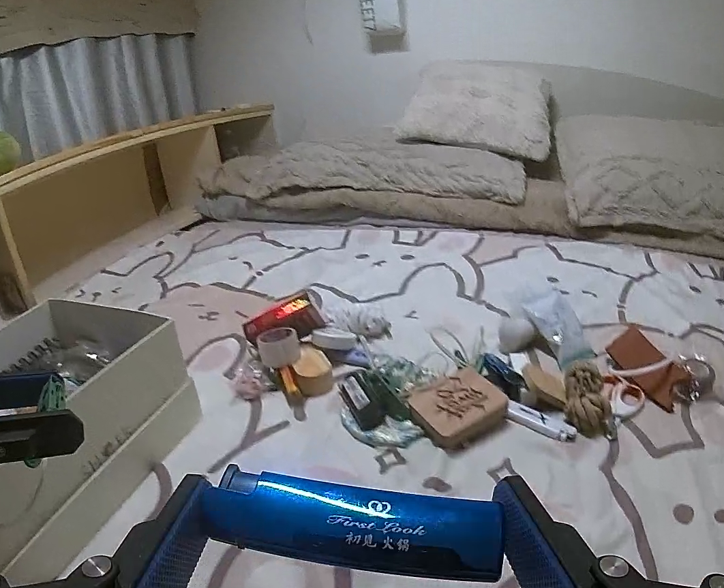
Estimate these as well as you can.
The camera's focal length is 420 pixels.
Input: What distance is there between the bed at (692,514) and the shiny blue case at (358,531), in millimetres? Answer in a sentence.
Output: Between the bed at (692,514) and the shiny blue case at (358,531), the distance is 304 millimetres.
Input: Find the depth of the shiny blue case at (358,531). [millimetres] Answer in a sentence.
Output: The estimated depth of the shiny blue case at (358,531) from the camera is 91 millimetres.
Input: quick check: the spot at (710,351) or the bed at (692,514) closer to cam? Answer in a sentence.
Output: Measured from the camera, the closer of the spot at (710,351) and the bed at (692,514) is the bed at (692,514).
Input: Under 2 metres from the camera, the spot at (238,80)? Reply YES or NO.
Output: YES
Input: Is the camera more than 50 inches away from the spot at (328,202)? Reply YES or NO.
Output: NO
